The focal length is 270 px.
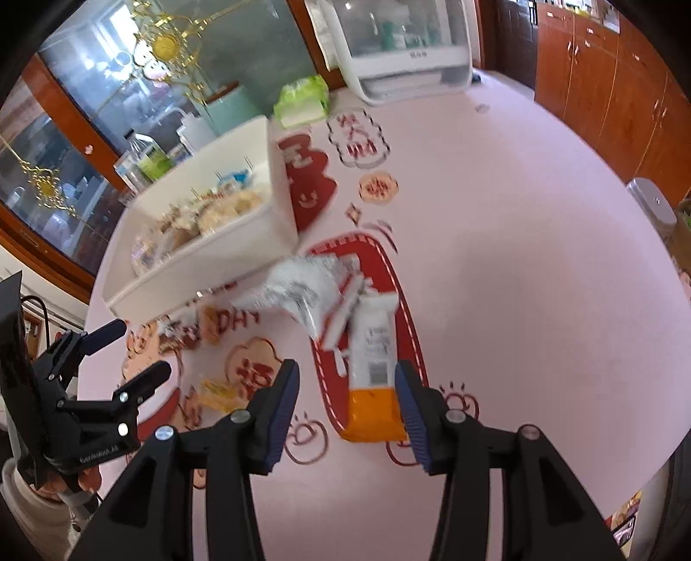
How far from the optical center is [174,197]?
395 mm

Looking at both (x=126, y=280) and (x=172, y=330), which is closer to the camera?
(x=172, y=330)

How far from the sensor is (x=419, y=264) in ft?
0.831

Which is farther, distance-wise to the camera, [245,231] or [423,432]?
[245,231]

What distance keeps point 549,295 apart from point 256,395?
0.261 m

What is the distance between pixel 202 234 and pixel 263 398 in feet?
0.962

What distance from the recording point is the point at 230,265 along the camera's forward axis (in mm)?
276

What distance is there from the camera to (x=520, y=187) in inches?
10.24

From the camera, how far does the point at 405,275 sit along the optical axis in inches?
9.94

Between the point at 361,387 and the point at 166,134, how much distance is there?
77.0 cm

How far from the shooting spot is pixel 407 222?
278mm

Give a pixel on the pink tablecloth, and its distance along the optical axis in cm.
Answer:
(540,259), 21.9 cm

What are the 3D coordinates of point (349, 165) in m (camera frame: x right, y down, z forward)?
(0.004, -0.190, 0.347)

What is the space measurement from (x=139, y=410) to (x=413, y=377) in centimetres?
39.0

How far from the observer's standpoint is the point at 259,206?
0.221 m

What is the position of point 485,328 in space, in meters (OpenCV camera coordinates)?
(0.123, 0.028, 0.211)

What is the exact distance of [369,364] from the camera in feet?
0.675

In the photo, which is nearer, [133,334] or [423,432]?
[423,432]
